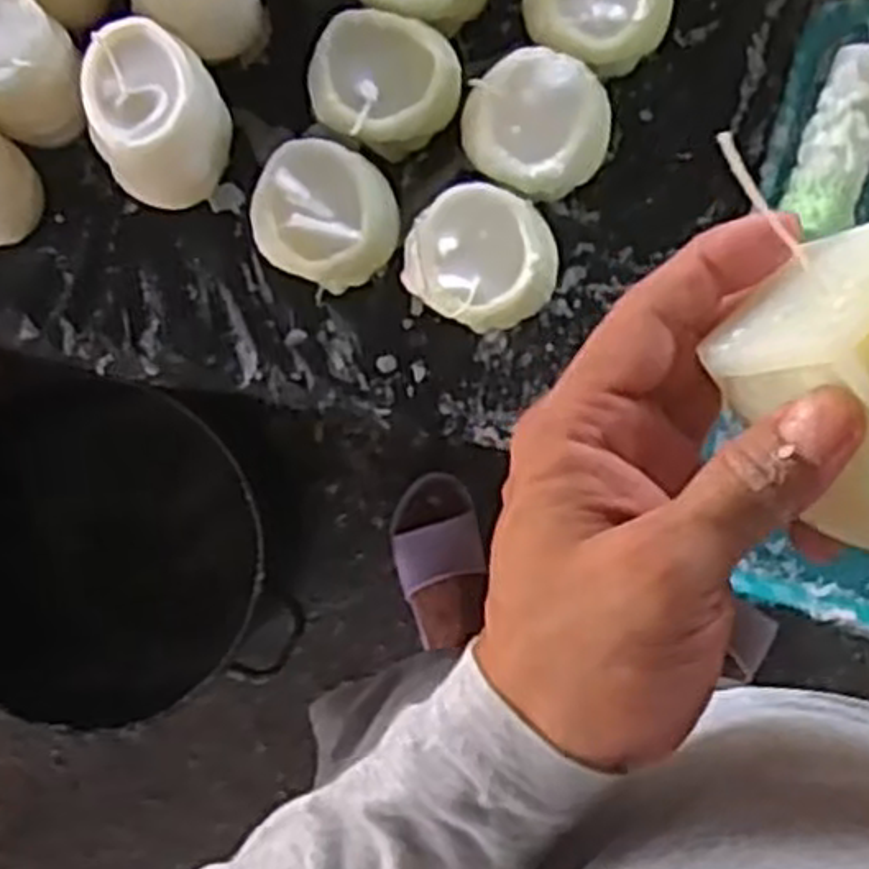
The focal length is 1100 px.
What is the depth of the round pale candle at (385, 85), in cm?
60.6
